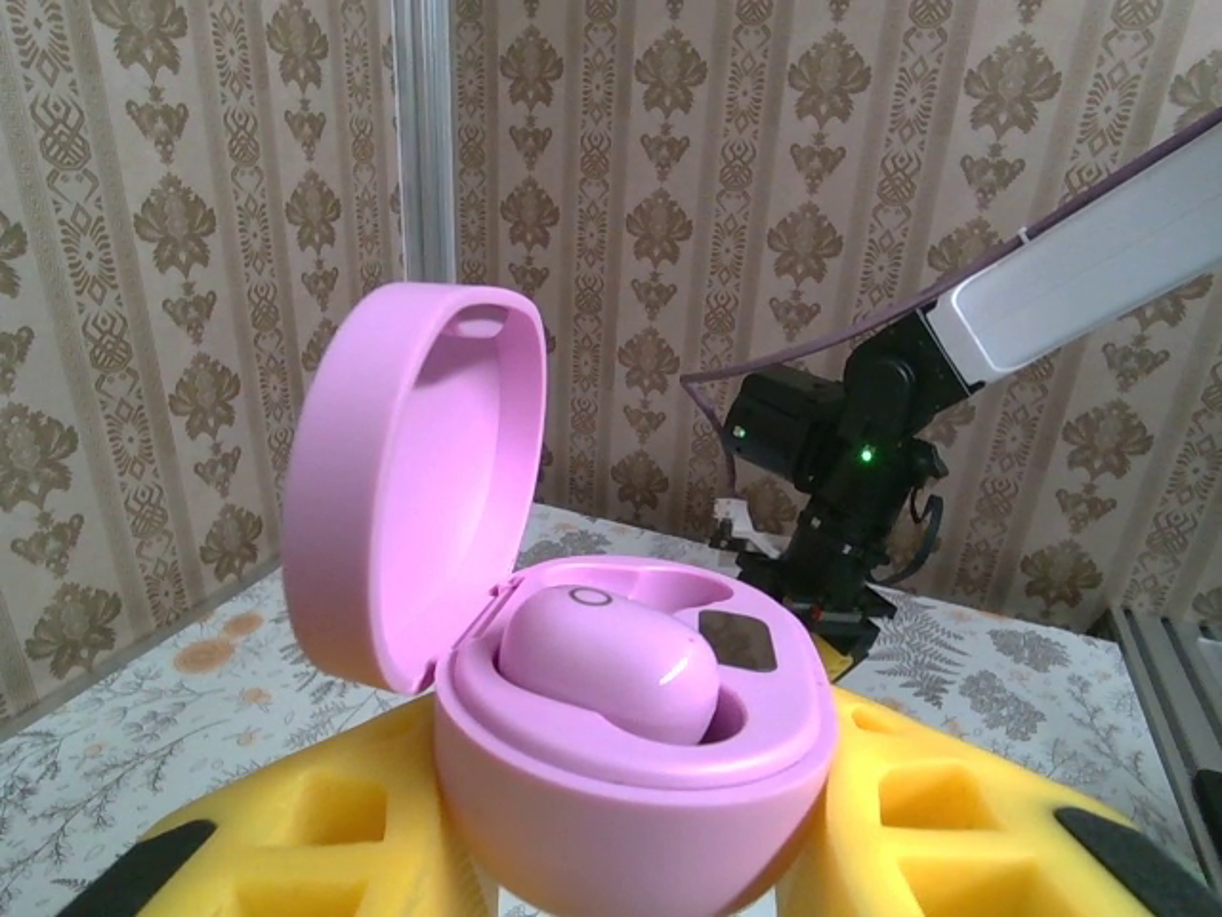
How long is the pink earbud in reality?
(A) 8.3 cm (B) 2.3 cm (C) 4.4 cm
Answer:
(B)
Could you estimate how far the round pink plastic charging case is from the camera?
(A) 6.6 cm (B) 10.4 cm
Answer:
(A)
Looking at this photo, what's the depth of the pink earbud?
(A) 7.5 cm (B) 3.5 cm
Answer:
(A)
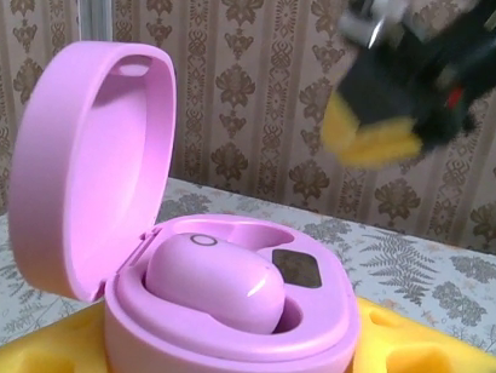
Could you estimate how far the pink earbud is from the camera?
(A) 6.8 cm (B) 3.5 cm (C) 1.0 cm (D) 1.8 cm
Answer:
(A)
